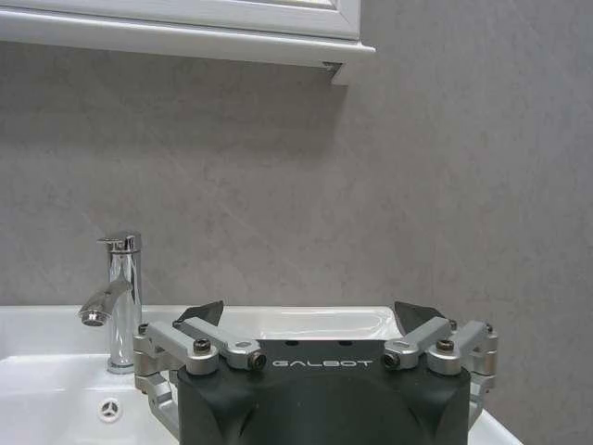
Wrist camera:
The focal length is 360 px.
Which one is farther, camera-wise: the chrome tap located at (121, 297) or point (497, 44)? Point (497, 44) is deeper.
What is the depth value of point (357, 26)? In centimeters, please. About 46.0 cm.
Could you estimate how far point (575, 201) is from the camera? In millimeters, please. The camera is 637 mm from point (575, 201).
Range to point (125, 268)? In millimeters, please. Approximately 466 mm.
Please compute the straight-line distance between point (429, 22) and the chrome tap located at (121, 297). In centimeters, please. My estimate is 62.7 cm.
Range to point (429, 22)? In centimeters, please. I'd say 58.2 cm.
